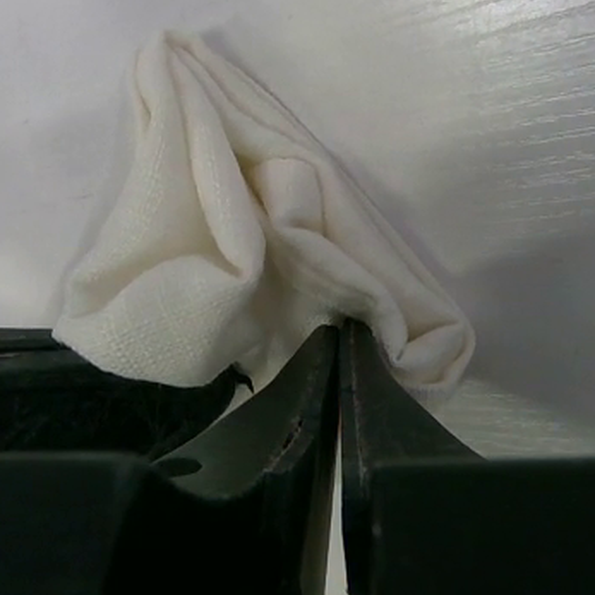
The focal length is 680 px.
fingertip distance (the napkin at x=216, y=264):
36 mm.
